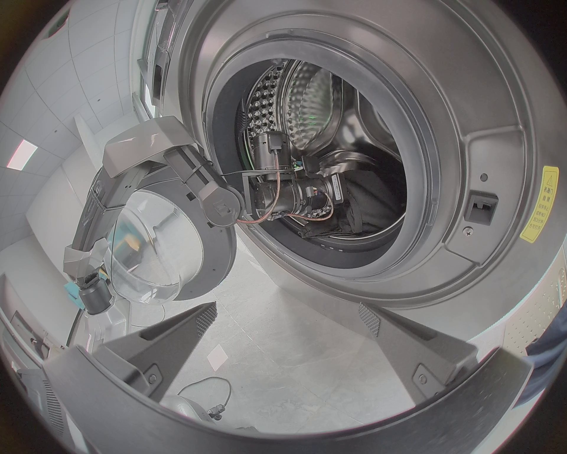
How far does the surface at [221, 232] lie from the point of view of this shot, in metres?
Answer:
0.345
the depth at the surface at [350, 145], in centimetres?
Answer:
34.1
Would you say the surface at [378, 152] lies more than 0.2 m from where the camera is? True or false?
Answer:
True.
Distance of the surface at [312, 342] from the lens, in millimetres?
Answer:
415
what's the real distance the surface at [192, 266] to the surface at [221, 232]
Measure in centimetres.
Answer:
11.9
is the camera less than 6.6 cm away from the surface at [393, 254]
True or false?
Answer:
False.
